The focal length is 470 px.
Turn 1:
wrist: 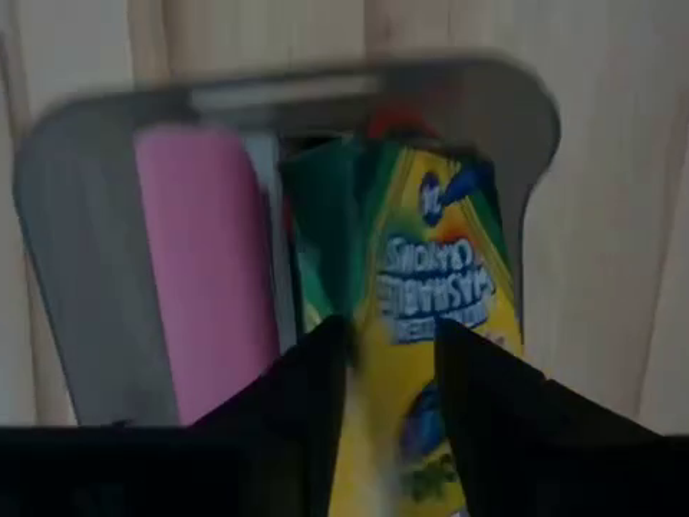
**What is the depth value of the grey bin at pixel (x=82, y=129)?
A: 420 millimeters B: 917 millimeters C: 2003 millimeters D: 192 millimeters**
D

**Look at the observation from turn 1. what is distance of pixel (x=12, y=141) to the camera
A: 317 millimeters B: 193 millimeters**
B

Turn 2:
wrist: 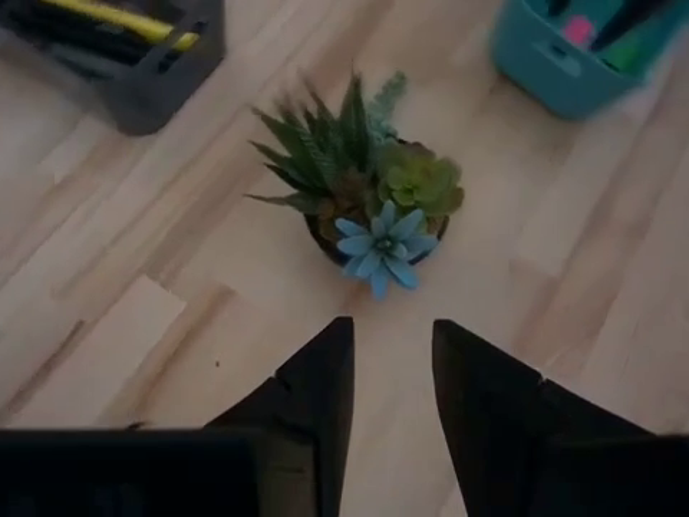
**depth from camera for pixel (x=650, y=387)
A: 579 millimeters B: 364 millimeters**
B

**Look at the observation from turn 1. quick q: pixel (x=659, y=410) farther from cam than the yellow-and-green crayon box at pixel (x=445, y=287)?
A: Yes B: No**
A

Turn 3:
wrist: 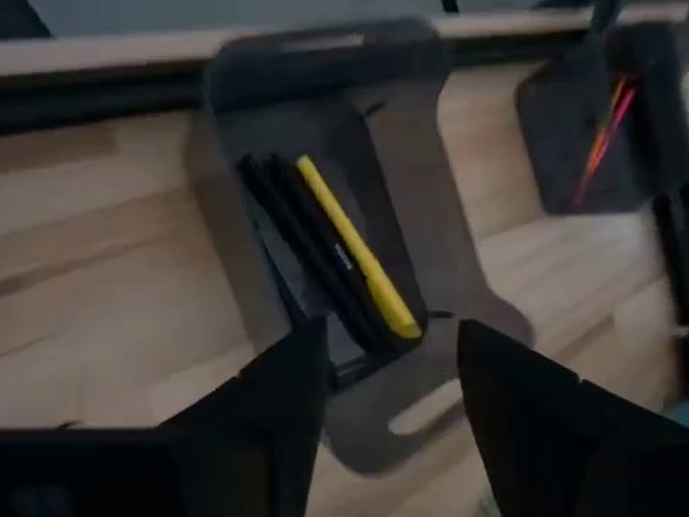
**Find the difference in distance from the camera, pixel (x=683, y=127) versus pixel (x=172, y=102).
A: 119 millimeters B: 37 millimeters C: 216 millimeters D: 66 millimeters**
C

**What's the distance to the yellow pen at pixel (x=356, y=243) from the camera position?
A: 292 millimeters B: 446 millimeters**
A

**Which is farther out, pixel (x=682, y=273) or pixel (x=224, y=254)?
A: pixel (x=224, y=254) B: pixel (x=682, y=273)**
B

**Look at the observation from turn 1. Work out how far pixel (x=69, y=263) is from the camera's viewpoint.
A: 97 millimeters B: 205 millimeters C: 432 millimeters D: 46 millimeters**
B

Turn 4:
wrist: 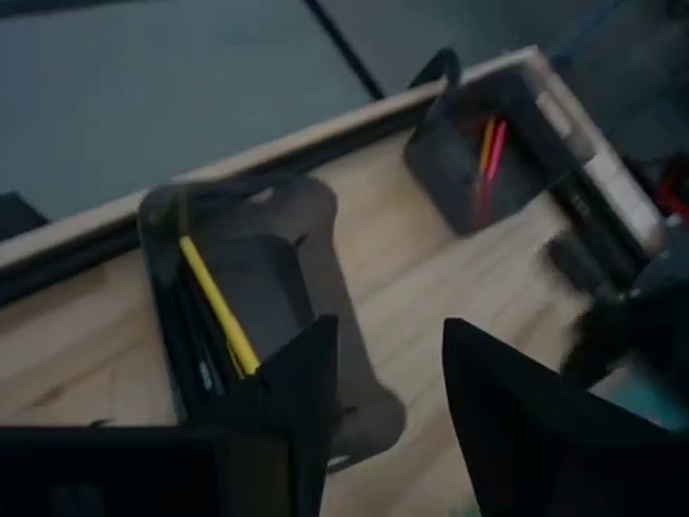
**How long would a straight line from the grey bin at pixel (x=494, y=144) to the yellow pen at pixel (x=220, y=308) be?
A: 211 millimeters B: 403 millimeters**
B

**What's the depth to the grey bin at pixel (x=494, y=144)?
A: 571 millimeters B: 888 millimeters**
A

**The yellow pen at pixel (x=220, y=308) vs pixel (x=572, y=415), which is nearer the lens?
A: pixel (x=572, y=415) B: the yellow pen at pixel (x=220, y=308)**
A

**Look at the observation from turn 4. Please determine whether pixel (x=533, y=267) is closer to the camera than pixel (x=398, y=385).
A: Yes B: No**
B

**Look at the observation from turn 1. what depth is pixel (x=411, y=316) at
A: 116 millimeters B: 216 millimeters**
A

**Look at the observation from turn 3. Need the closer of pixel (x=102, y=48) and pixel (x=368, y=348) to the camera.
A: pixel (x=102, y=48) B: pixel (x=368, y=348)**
A

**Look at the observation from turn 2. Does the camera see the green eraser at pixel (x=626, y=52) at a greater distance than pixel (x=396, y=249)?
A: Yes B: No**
A

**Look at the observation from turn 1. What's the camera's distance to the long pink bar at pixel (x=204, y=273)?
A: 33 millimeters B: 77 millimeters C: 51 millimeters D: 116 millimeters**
D

